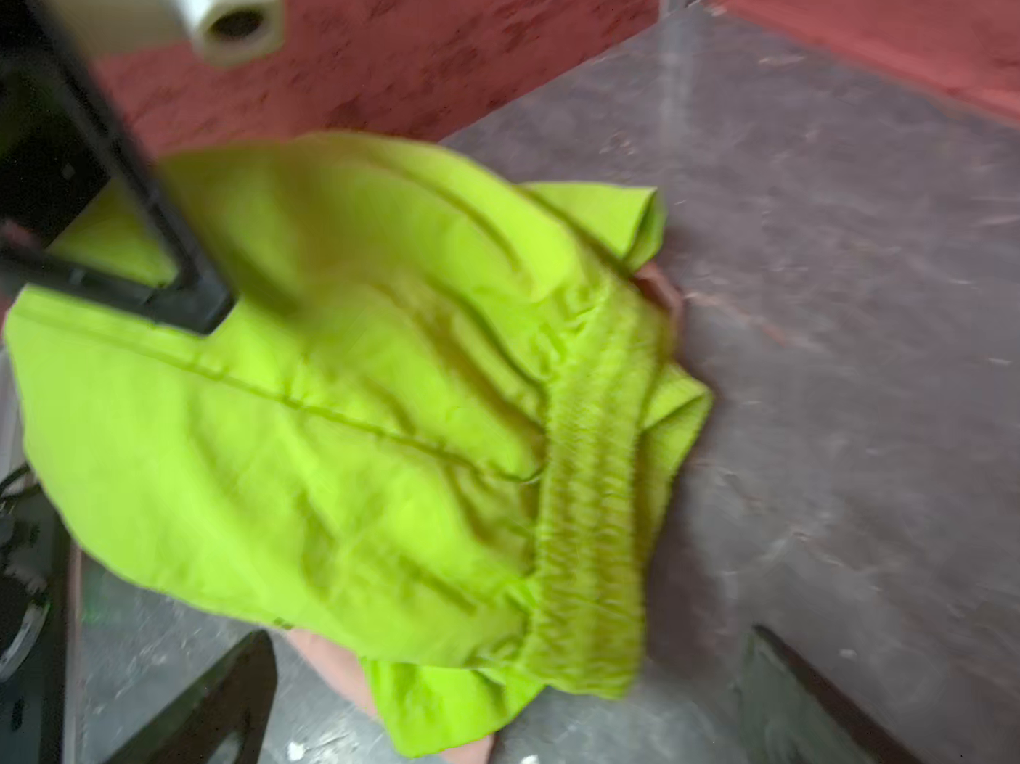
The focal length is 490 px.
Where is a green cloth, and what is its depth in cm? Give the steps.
Position in the image: (387, 468)
Edge pixels: (14, 366), (665, 501)
Size in pixels = √((665 − 14)² + (501 − 366)²) = 665 px
True size ≈ 28.1 cm
Depth = focal length × true size ÷ size in pixels = 490 × 28.1 ÷ 665 = 20.7 cm
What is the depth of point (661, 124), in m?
0.44
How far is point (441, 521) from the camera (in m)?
0.19
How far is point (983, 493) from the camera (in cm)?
23.7
